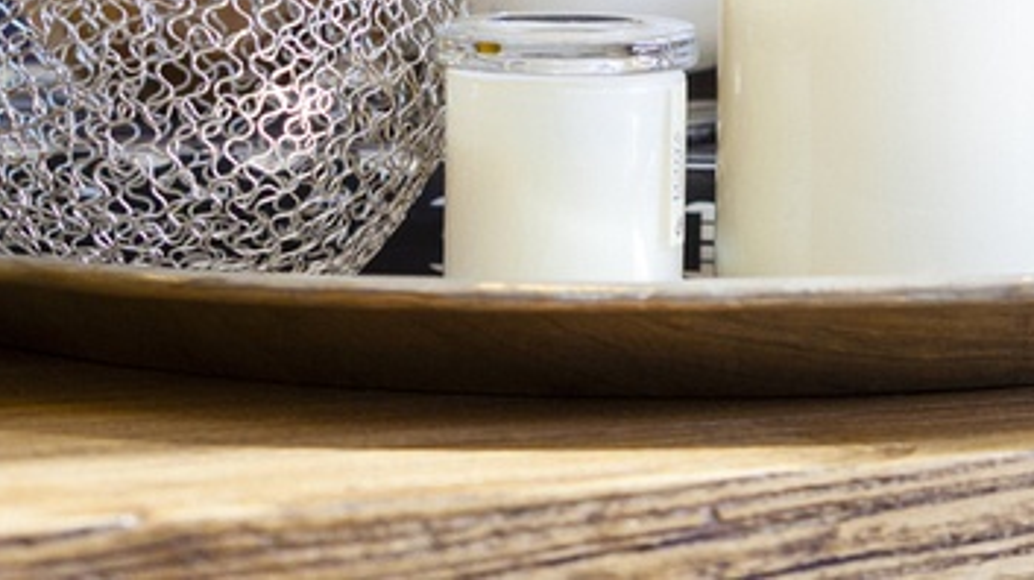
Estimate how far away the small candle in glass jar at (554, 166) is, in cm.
127.4
